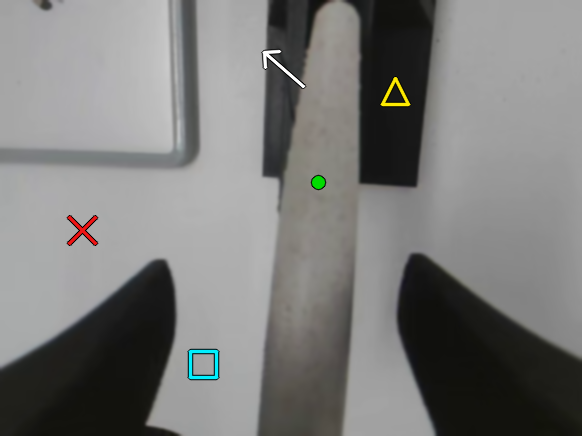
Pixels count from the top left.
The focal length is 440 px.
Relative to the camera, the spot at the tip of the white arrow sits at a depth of 220 mm.
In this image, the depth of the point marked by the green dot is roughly 91 mm.
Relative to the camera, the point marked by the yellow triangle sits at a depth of 211 mm.
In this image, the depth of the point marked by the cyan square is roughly 260 mm.
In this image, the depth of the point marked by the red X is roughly 253 mm.
